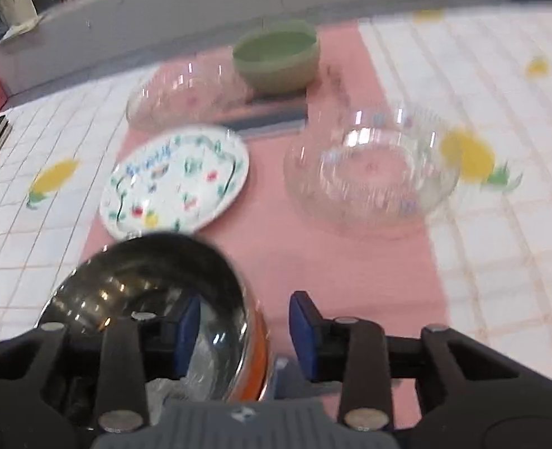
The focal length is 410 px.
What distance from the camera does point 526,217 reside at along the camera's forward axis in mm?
275

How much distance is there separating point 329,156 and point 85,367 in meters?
0.30

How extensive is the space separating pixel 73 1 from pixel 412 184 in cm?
183.2

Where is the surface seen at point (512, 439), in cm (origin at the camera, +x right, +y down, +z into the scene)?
(3.7, 3.3, 5.0)

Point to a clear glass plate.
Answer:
[185, 98]

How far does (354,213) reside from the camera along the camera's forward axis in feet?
1.03

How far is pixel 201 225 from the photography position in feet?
1.07

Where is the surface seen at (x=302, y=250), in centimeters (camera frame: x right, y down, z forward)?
(1.9, 1.9, 30.2)

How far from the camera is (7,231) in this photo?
394 mm

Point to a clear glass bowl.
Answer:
(372, 174)

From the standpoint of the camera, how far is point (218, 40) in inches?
59.03

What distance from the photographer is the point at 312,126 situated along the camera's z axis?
389 mm

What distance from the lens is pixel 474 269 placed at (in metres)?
0.26

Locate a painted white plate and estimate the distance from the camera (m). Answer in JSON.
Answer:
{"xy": [176, 179], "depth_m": 0.375}

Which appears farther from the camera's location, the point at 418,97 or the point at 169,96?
the point at 169,96

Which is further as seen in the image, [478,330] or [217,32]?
[217,32]

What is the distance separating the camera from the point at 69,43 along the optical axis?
156.3cm

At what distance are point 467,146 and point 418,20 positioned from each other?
26.6 centimetres

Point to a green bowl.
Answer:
(277, 56)

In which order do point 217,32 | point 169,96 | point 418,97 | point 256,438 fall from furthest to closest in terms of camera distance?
point 217,32 > point 169,96 > point 418,97 > point 256,438

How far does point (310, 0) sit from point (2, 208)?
1.44 metres
